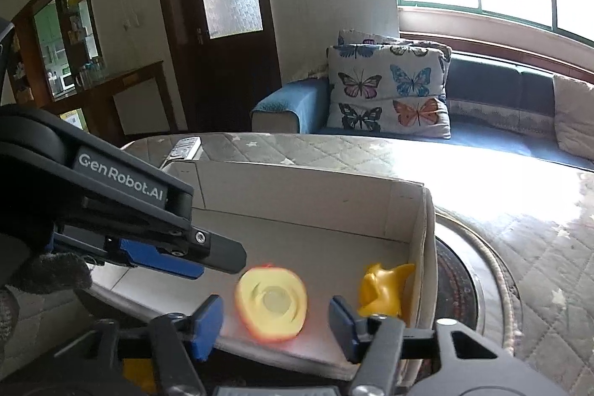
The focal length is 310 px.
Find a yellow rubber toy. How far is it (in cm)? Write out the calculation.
Position in the image: (271, 303)
Edges: (236, 304), (306, 304)
Size in the image = 306 - 236 = 70 px
Actual size: about 5.0 cm
Depth = focal length * actual size / size in the image = 310 * 5.0 / 70 = 22.1 cm
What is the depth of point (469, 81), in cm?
134.1
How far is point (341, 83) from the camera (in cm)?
144.0
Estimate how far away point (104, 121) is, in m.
2.446
